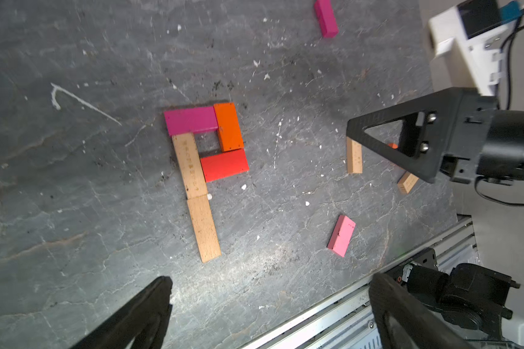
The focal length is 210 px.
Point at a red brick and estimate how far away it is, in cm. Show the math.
Pixel: (224, 165)
Endpoints: (203, 170), (246, 159)
Span in pixels = sqrt((246 - 203)^2 + (170 - 159)^2) = 44 px
Real span: about 5.9 cm
Distance from the camera = focal length * real span / span in pixels = 210 * 5.9 / 44 = 28.2 cm
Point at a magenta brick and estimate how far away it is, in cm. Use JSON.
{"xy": [190, 120], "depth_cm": 25.7}
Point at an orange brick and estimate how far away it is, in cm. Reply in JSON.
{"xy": [229, 126], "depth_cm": 27.8}
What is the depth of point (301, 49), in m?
0.361
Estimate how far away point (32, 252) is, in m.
0.198
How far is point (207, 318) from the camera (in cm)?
26.2
